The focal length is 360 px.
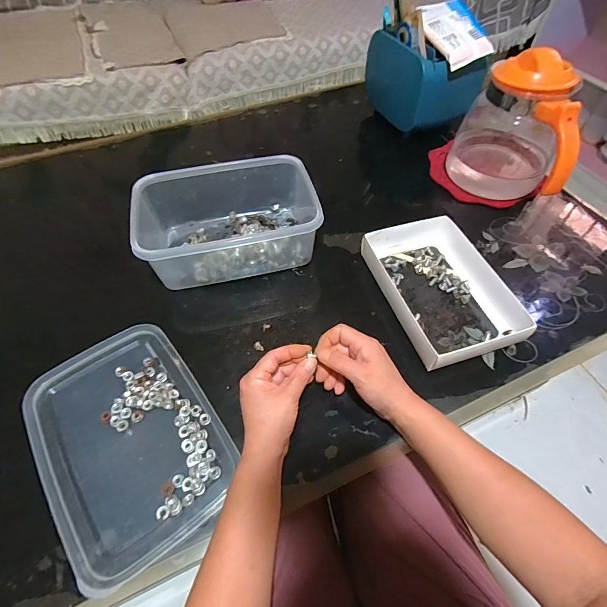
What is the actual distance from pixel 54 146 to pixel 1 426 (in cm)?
100.6

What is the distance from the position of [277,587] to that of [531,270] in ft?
1.678

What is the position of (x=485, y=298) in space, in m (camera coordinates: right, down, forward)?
(0.254, -0.007, 0.504)

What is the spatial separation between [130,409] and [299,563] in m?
0.244

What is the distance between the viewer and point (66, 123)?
1.024m

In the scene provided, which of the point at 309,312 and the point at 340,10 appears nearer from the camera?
the point at 309,312

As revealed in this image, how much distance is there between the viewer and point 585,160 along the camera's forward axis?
141.5cm

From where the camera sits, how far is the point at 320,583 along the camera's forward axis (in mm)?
373

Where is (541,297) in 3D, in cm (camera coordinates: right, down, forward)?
(32.6, -0.9, 49.4)

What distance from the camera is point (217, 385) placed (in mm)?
424

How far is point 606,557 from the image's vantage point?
292 mm

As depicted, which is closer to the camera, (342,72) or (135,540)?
(135,540)

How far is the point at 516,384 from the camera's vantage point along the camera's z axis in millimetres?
421

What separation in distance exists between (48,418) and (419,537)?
1.376 ft

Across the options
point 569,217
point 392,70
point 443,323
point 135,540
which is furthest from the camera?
point 392,70

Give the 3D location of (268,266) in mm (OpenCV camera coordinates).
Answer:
(-49, -52, 509)

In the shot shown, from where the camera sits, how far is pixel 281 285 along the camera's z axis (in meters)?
0.514

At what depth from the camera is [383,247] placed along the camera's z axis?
519mm

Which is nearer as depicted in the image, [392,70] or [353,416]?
[353,416]

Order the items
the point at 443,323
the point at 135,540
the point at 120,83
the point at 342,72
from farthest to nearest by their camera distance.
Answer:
1. the point at 342,72
2. the point at 120,83
3. the point at 443,323
4. the point at 135,540

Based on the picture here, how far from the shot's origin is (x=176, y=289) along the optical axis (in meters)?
0.500

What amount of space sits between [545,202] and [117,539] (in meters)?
0.749

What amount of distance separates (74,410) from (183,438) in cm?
13.2
